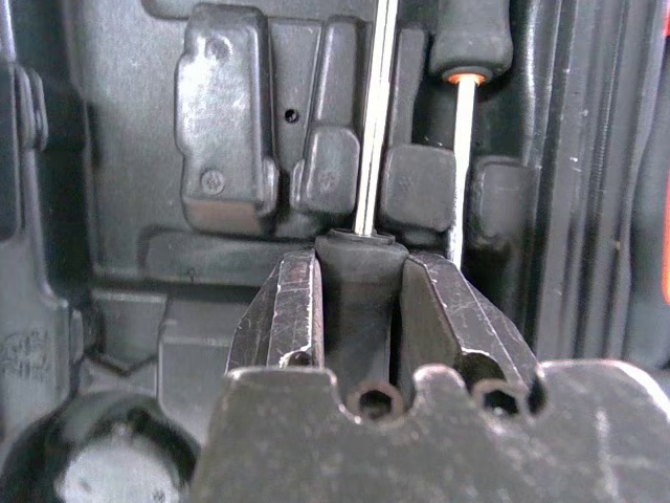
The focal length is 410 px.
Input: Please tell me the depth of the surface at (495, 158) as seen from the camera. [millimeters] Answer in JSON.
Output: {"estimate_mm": 103}
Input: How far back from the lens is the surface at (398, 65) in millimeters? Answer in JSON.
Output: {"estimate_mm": 101}
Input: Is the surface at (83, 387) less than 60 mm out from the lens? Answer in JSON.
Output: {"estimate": false}
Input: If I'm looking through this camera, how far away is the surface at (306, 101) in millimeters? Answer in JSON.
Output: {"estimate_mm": 105}
